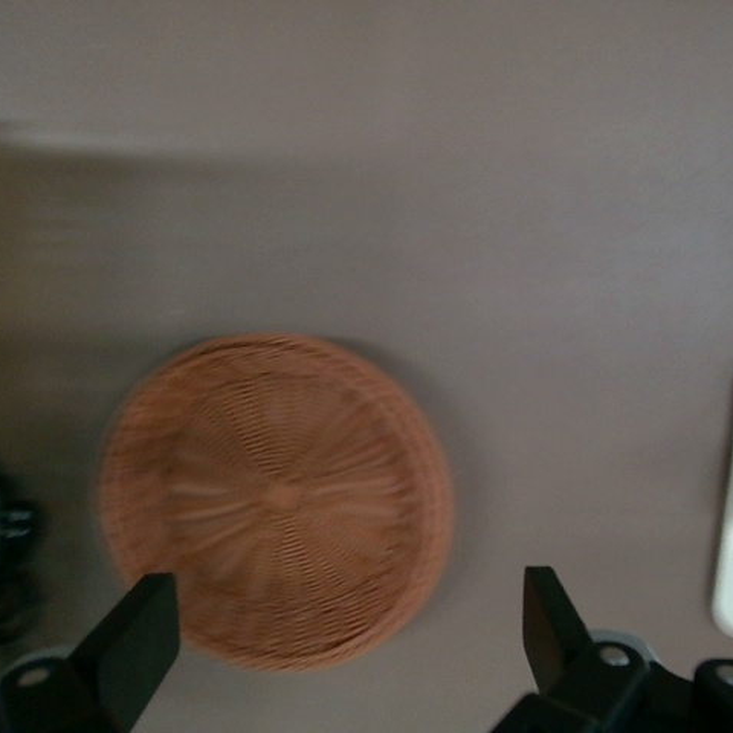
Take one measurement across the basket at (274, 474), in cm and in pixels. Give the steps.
Physical size ≈ 29.3 cm
Edges: (152, 376), (404, 622)
Apparent size = √((404 - 152)² + (622 - 376)²) = 352 px
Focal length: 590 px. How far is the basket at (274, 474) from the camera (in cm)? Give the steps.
Distance from the camera = focal length · physical size / apparent size = 590 · 29.3 / 352 = 49.1 cm
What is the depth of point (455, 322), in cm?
52.0
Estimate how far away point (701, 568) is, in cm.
54.5
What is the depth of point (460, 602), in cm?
55.4
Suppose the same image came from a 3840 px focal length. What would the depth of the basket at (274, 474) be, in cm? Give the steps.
Distance from the camera = focal length · physical size / apparent size = 3840 · 29.3 / 352 = 319.6 cm
